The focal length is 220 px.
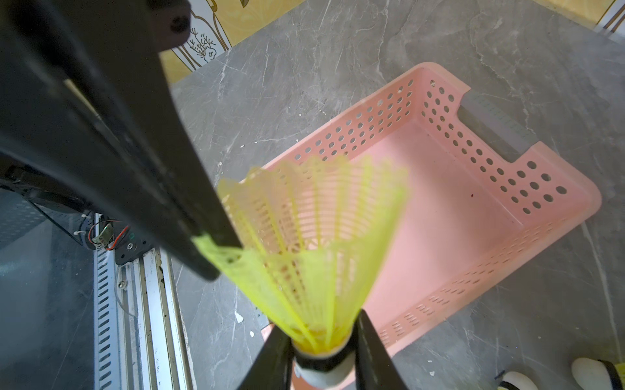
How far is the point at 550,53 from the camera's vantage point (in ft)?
1.091

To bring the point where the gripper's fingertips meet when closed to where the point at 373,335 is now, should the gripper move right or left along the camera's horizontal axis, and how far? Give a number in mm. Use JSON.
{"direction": "right", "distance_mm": 18}

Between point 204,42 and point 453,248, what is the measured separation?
2.056 ft

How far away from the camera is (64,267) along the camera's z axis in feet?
1.231

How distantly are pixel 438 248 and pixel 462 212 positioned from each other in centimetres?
5.3

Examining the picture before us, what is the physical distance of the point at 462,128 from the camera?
0.261m

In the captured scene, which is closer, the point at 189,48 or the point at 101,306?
the point at 101,306

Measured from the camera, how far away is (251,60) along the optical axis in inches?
18.97

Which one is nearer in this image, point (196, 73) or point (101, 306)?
point (101, 306)

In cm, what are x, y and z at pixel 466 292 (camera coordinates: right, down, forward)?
(11.7, 7.1, 17.5)

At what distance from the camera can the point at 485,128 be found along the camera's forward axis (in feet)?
0.827

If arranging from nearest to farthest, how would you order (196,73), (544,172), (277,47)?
(544,172) < (277,47) < (196,73)

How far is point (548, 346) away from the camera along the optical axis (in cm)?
21.3

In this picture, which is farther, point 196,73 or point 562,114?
point 196,73

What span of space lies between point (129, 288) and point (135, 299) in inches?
0.81

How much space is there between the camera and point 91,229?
0.384 metres

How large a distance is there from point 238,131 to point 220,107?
84 mm

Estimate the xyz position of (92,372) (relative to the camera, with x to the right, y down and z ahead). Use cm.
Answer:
(-30.9, 22.2, 29.8)

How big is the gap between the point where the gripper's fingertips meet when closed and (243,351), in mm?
238

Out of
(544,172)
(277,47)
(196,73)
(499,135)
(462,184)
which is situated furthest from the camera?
(196,73)

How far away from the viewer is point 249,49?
498mm

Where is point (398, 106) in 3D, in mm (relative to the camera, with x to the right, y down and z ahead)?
(105, -113, 293)

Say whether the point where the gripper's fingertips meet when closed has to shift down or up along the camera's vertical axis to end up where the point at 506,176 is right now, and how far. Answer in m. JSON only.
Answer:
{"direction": "up", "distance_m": 0.071}

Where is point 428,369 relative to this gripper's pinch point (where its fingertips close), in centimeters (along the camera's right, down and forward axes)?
(11.2, 11.5, 13.1)

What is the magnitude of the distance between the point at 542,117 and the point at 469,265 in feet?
0.733

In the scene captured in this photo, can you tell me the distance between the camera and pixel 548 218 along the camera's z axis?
0.719 ft

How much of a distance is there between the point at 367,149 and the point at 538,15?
14.24 inches
